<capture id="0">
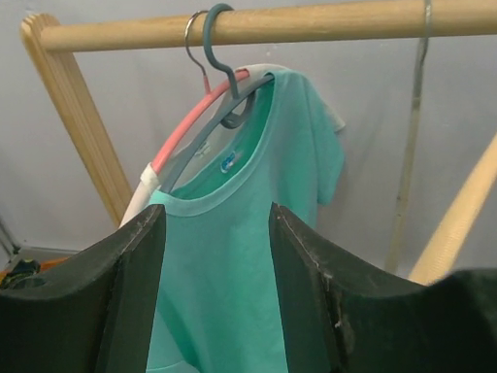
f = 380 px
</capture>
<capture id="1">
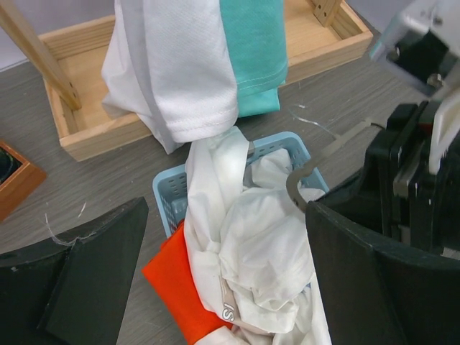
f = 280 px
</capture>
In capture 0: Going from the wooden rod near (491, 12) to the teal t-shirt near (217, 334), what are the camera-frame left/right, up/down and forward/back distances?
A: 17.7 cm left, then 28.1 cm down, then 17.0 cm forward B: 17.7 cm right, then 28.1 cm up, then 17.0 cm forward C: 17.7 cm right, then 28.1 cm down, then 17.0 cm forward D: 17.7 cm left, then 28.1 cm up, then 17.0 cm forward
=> A
